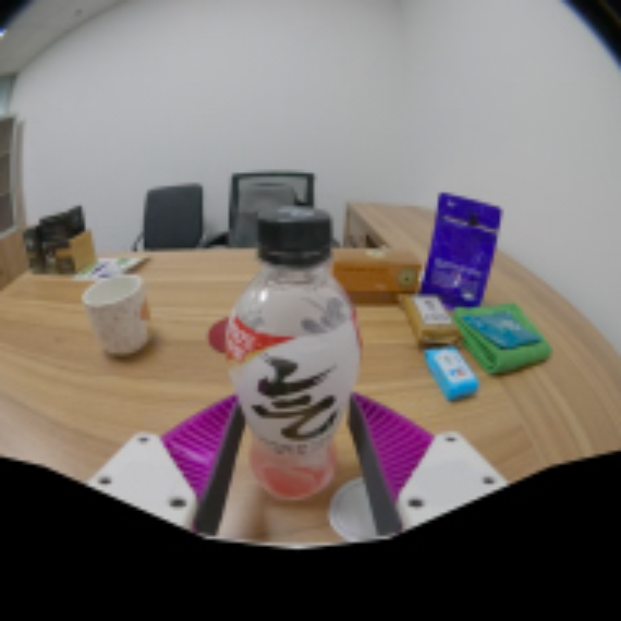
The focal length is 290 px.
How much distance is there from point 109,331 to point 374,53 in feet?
6.425

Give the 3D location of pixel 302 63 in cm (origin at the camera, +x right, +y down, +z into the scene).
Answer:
(-2.9, -145.9, 122.0)

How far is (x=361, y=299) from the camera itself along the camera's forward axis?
0.470 m

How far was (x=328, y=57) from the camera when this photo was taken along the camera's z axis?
3.942 ft

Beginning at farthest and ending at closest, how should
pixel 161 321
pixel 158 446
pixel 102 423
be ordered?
pixel 161 321 > pixel 102 423 > pixel 158 446

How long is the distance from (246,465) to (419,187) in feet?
5.307

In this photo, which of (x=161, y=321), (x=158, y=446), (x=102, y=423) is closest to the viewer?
(x=158, y=446)

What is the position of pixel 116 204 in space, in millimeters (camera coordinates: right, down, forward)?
(-1345, -715, 1538)

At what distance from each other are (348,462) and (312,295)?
18.7cm

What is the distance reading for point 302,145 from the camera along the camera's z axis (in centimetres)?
148.4

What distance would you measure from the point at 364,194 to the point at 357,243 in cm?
65.6

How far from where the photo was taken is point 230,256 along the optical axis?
65.9 cm

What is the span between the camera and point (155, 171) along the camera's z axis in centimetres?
147.4

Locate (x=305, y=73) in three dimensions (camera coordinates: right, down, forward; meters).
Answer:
(-0.011, -1.394, 1.256)

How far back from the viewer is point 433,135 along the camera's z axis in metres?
1.183

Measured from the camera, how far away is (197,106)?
4.267ft

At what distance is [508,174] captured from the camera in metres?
0.732

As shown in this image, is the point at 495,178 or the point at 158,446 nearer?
the point at 158,446

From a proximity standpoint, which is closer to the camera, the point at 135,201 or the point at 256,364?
the point at 256,364

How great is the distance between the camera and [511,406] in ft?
0.874

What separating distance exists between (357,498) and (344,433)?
0.073 metres

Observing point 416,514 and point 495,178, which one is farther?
point 495,178

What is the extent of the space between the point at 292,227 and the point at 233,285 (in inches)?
17.45
